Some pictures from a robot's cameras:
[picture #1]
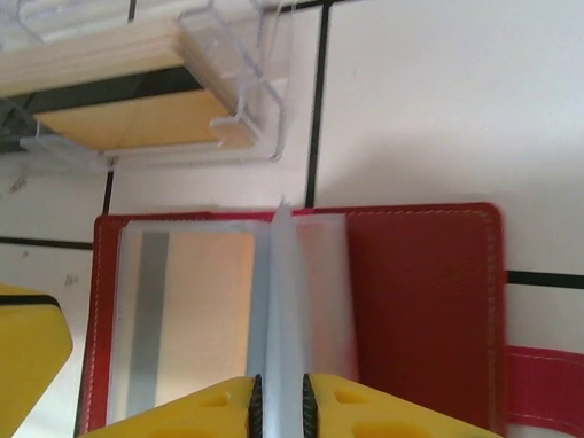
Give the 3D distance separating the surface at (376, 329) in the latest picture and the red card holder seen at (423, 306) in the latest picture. Around 1.7 centimetres.
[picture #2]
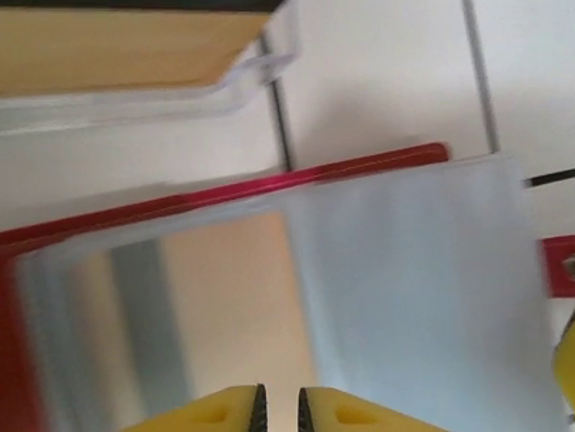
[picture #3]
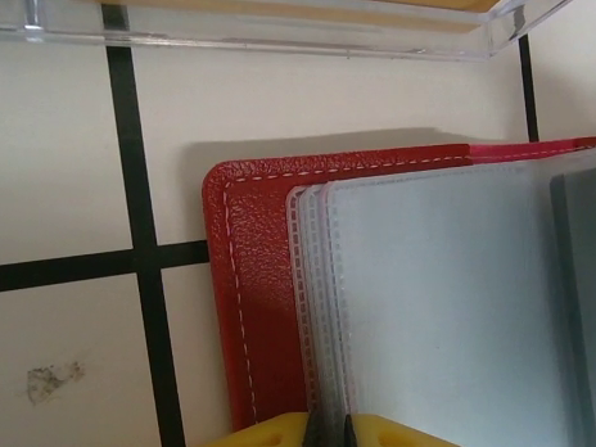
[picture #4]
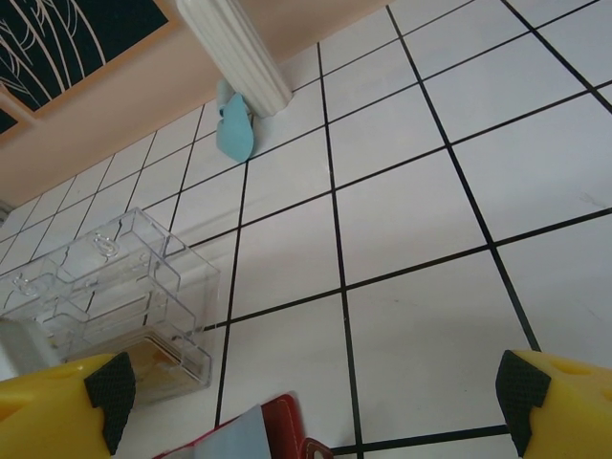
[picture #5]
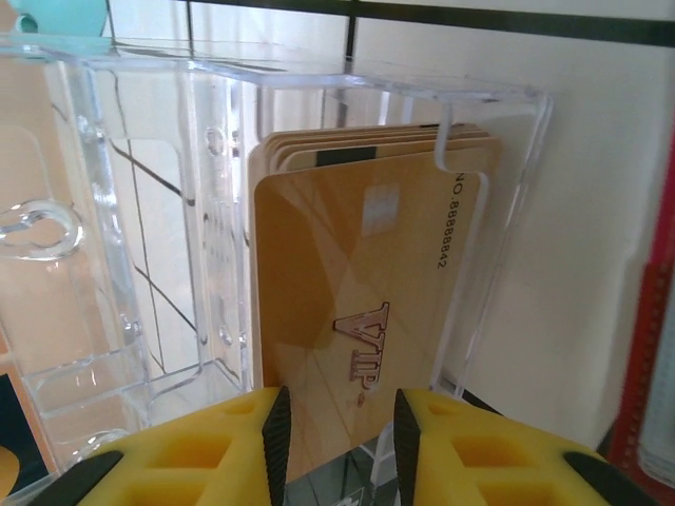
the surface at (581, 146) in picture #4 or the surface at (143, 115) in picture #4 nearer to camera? The surface at (581, 146) in picture #4.
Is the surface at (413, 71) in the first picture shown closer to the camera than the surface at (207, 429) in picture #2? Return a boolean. False
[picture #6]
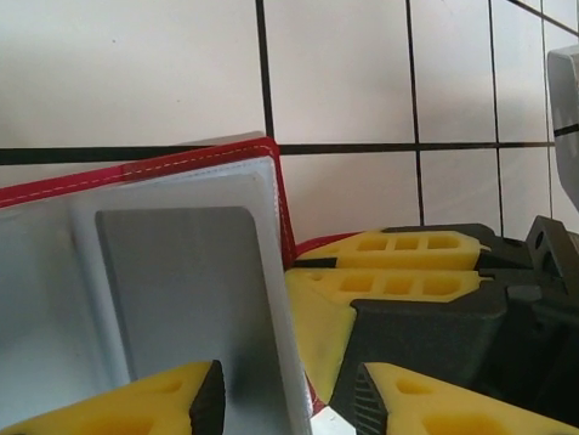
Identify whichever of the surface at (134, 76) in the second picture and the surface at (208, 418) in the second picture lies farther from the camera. The surface at (134, 76) in the second picture.
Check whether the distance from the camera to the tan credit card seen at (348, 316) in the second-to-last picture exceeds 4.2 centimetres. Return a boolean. True
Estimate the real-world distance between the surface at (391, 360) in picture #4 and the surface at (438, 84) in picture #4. Around 25.4 centimetres.
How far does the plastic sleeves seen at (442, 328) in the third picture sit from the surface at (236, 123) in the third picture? Around 5.6 centimetres.
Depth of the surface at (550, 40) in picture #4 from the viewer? Around 30.8 centimetres.
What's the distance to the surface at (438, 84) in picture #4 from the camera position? Around 34.4 centimetres.
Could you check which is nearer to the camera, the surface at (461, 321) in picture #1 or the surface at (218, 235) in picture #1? The surface at (461, 321) in picture #1.
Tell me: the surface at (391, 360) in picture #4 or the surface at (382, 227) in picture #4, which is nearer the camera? The surface at (391, 360) in picture #4.
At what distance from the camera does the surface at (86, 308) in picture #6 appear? Around 11.4 centimetres.
